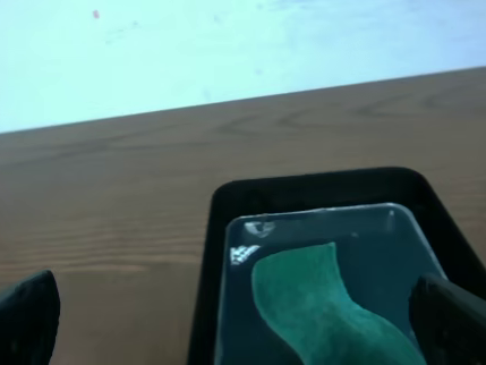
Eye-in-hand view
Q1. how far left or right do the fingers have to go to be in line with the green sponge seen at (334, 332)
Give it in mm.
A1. Right by 60 millimeters.

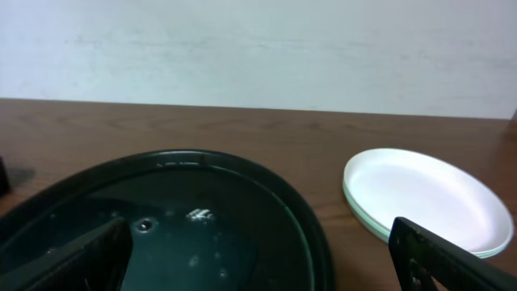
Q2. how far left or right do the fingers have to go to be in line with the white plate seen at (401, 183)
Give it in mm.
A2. Right by 207 millimeters.

